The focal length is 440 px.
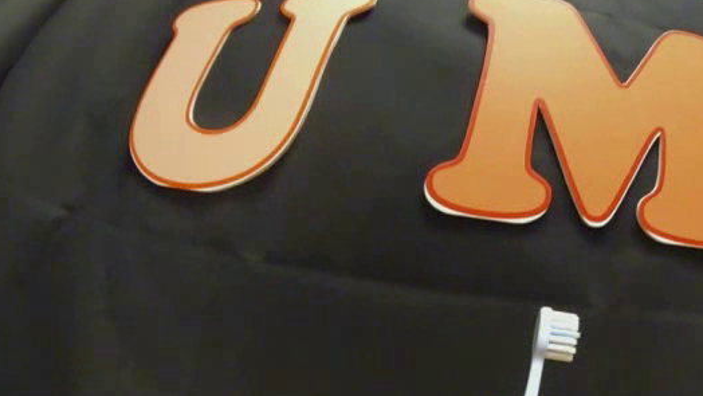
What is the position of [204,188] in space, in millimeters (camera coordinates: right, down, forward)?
(-175, -14, 485)

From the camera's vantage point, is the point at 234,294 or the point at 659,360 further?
the point at 234,294

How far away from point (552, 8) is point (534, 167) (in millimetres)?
251

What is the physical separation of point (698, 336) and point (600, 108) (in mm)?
310

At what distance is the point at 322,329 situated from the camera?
1.366ft

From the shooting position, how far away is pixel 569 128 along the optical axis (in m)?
0.41

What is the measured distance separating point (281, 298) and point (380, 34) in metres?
0.36

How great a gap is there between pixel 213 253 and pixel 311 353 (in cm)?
16.5

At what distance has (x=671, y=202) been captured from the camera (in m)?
0.35

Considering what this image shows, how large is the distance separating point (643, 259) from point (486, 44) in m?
0.33

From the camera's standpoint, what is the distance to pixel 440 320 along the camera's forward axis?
1.293ft

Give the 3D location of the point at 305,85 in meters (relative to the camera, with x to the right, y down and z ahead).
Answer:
(-0.062, -0.147, 0.494)

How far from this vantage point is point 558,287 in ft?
1.22

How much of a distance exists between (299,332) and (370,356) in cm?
7.8

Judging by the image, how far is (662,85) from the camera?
0.41 m

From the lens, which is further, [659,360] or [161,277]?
[161,277]

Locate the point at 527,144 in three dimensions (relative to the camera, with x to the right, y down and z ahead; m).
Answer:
(0.180, -0.066, 0.415)

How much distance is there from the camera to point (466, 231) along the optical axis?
415mm

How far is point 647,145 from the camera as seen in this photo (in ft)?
1.24

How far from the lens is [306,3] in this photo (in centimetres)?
53.0
